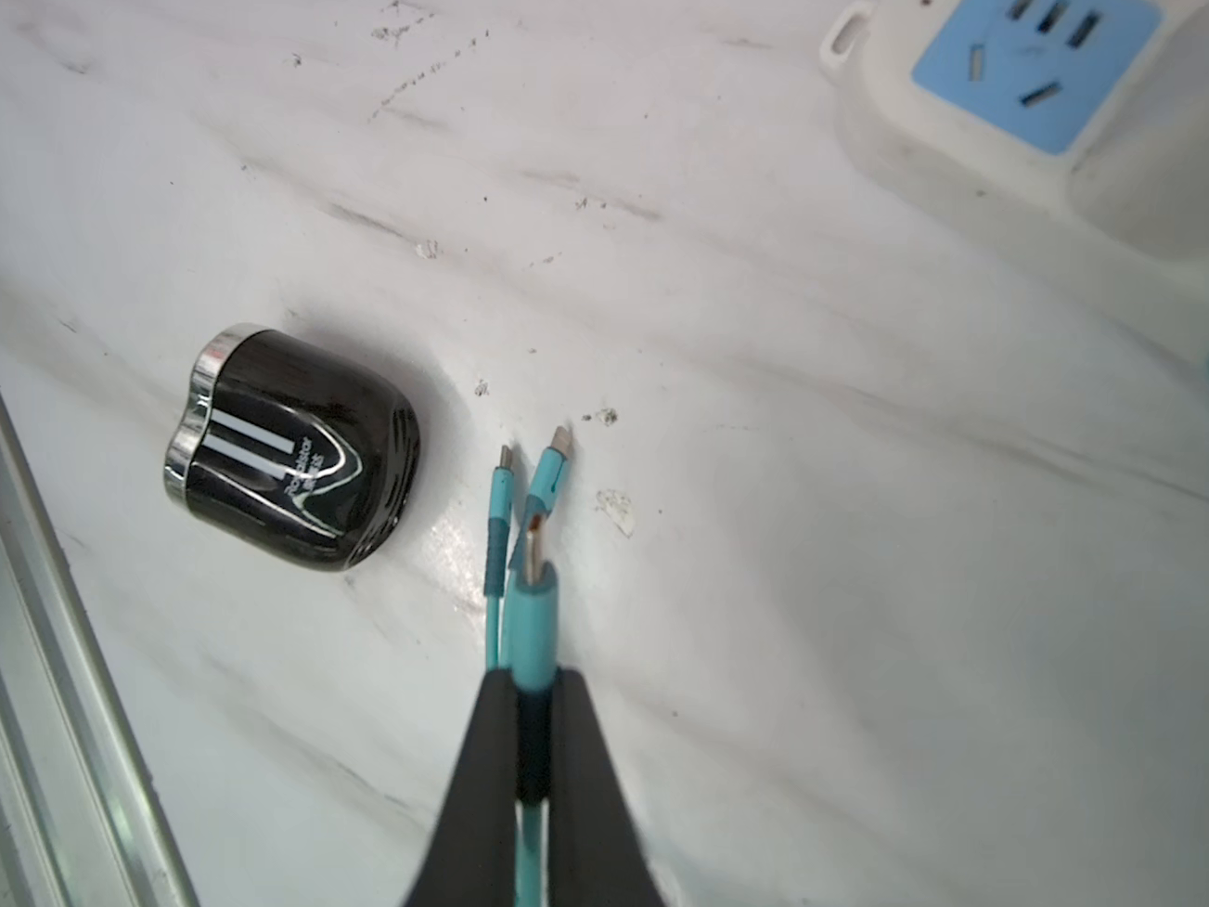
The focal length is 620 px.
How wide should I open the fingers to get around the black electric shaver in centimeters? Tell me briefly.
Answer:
It's about 6.7 cm across.
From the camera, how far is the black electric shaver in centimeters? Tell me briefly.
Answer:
16.5 cm or so.
